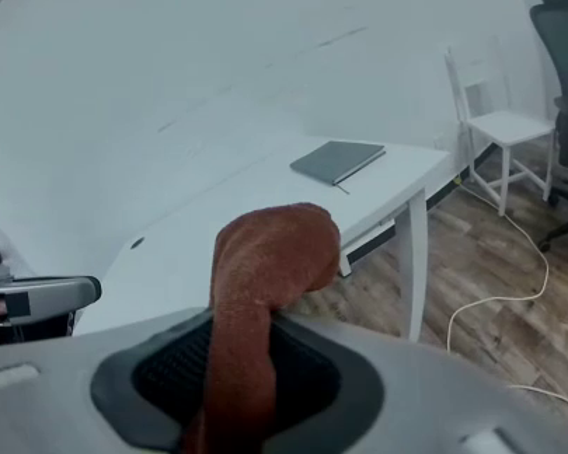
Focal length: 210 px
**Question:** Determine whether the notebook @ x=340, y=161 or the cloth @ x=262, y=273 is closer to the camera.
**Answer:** the cloth

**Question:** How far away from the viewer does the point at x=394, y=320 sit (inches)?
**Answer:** 36.4 inches

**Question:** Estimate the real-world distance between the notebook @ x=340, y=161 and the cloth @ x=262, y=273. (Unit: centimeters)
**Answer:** 45.9 centimeters

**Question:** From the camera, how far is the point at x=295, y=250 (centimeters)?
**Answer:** 11.5 centimeters

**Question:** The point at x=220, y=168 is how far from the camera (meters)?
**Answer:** 0.809 meters

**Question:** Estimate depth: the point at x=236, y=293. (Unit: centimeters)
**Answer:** 9.6 centimeters

